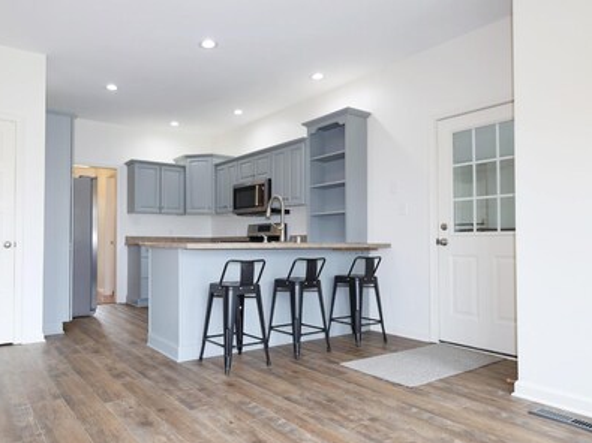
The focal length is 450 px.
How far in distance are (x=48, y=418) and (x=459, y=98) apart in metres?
4.04

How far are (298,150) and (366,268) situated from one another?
187 cm

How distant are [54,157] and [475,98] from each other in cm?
400

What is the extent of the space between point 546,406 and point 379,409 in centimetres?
96

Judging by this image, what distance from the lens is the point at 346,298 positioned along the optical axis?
464 centimetres

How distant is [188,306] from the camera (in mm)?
3451

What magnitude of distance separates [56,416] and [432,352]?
118 inches

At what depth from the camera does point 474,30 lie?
4.16 m

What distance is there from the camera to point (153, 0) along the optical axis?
3226mm

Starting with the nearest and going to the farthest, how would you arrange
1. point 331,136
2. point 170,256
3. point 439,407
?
point 439,407, point 170,256, point 331,136

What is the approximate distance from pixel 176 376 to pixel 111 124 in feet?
16.0

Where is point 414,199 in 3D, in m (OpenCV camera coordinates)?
(1.10, -0.20, 4.55)

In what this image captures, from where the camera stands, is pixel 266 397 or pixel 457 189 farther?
pixel 457 189

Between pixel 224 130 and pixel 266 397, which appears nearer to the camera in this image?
pixel 266 397

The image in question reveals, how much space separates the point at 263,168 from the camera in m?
6.08

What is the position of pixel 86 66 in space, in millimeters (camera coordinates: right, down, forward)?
(-2130, -1573, 4295)

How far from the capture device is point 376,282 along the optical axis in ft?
15.0

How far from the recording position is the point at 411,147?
461 centimetres

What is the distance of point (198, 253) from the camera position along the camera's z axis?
3.55 m

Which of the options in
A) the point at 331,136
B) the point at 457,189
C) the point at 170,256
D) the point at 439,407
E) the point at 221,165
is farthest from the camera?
the point at 221,165

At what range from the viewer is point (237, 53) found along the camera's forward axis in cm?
426

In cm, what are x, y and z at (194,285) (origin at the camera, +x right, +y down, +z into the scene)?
(-83, 51, 350)

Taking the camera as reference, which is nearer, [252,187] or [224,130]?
[252,187]
